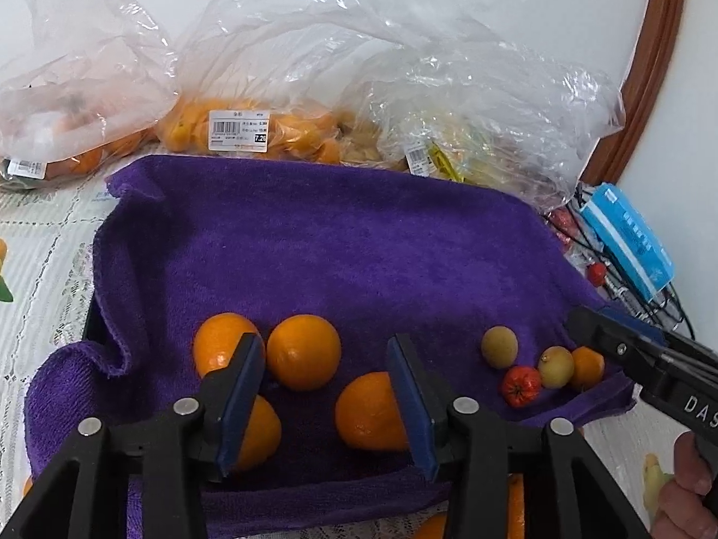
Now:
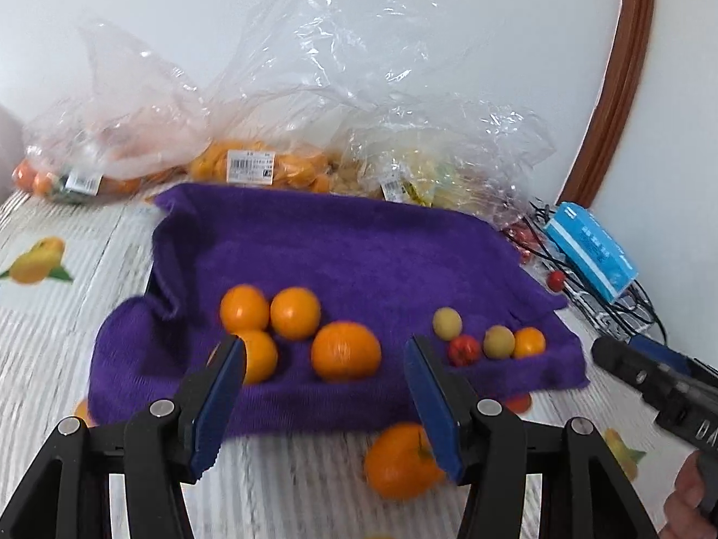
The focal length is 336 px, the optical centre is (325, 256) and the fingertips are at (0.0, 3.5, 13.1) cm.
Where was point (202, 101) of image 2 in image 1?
[167, 43]
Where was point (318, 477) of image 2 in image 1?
out of view
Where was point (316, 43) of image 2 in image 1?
out of view
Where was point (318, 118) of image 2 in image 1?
[327, 68]
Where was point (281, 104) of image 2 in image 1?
[278, 46]
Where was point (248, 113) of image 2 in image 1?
[233, 59]
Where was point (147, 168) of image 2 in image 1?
[98, 138]
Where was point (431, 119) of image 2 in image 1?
[475, 73]
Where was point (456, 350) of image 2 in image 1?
[513, 385]
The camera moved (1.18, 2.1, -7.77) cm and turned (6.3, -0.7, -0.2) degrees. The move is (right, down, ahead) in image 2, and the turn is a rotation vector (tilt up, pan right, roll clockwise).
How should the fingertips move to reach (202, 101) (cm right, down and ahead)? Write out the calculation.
Same point in image 1: (167, 43)
Lens distortion: too large to triangulate
Depth ≈ 23.8 cm
Right of the camera ≈ -9.9 cm
Down from the camera ≈ -12.6 cm
From the fingertips = (right, down, depth) - fingertips = (-9.9, -12.6, 23.8) - (0.0, 3.5, 13.1) = (-9.9, -16.1, 10.7) cm
Between the fingers? no
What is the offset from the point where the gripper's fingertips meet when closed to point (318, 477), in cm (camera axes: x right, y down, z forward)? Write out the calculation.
Same point in image 1: out of view, so can't triangulate
Depth ≈ 15.5 cm
Right of the camera ≈ -0.4 cm
Down from the camera ≈ 12.0 cm
From the fingertips = (right, down, depth) - fingertips = (-0.4, 12.0, 15.5) - (0.0, 3.5, 13.1) = (-0.4, 8.5, 2.4) cm
Between the fingers? no
